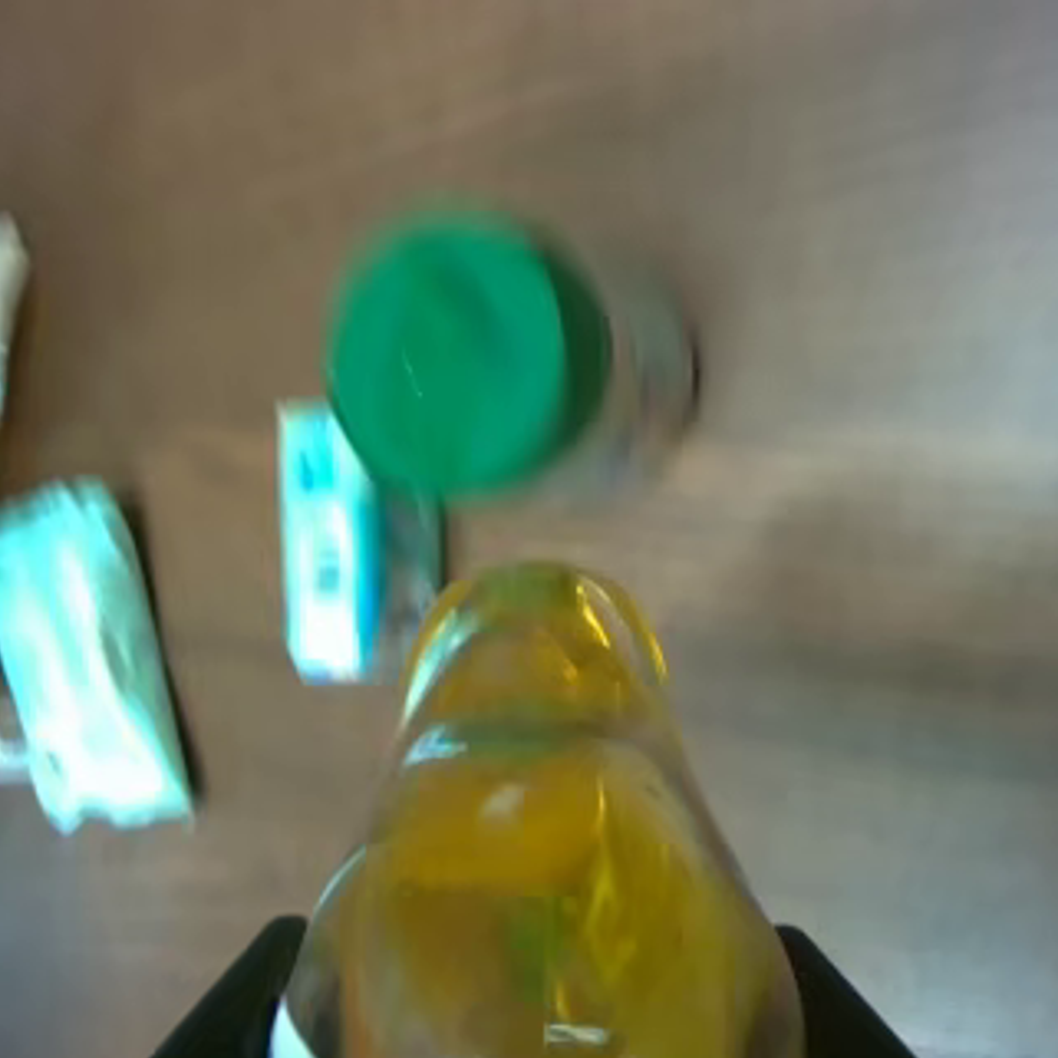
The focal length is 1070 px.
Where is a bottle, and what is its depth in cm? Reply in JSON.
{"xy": [505, 347], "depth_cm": 23.4}
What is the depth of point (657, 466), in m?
0.30
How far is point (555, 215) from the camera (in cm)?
31.5
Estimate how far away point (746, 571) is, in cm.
30.1
